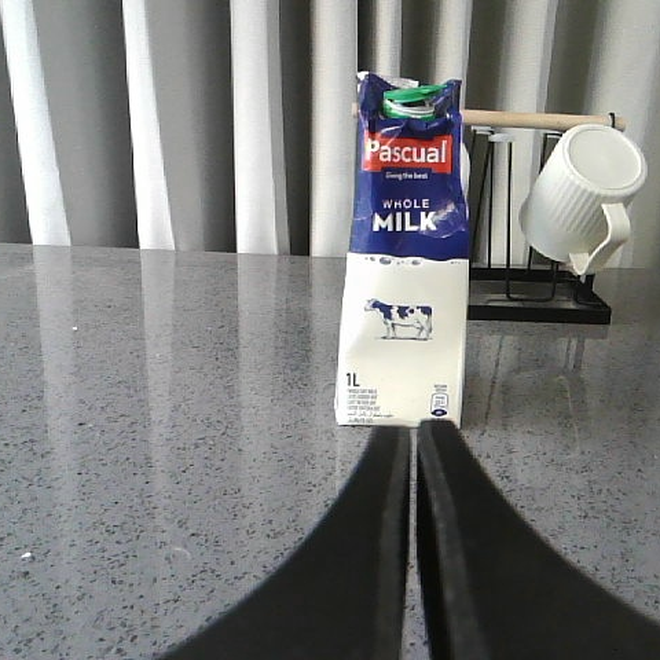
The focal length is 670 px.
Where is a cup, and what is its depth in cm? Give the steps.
Position in the image: (572, 213)
Edges: (553, 259), (623, 136)
Apparent size = √((623 − 553)² + (259 − 136)²) = 142 px
Actual size ≈ 11.7 cm
Distance from the camera = focal length × actual size / apparent size = 670 × 11.7 / 142 = 55.2 cm
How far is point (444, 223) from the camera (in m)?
0.363
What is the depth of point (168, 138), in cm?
71.4
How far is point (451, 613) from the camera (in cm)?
6.6
